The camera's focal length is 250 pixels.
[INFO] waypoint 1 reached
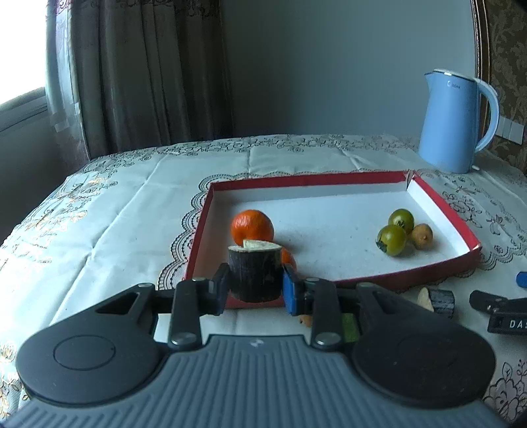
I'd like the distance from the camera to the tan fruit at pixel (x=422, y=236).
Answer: 0.230 m.
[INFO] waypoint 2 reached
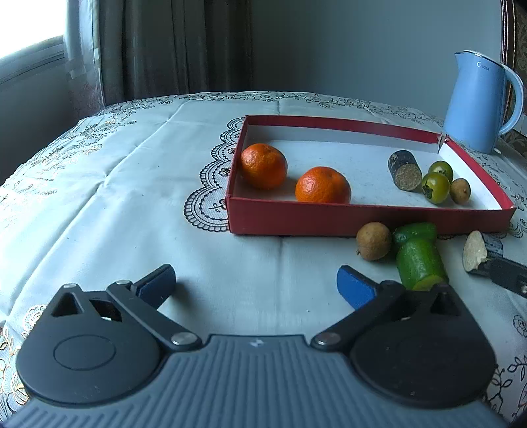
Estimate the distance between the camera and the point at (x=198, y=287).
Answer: 0.146 m.
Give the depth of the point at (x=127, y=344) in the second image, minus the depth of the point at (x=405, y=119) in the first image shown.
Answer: -0.901 m.
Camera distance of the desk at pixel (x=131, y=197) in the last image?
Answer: 0.218 m.
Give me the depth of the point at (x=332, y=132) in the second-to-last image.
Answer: 1.130 m.
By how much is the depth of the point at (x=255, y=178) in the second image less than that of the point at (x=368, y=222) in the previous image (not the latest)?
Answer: 0.084 m.
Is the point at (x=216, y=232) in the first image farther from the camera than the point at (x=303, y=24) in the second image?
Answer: No.
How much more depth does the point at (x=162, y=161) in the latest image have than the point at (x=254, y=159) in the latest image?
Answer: 0.068 m.
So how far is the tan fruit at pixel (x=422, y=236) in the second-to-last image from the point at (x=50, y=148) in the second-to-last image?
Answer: 0.973 m.
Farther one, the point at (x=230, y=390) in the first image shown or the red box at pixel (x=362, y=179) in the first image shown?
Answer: The red box at pixel (x=362, y=179) in the first image shown.
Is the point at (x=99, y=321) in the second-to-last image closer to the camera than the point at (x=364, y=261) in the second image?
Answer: Yes.
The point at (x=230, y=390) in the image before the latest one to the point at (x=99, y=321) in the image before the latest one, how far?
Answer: 0.048 m.
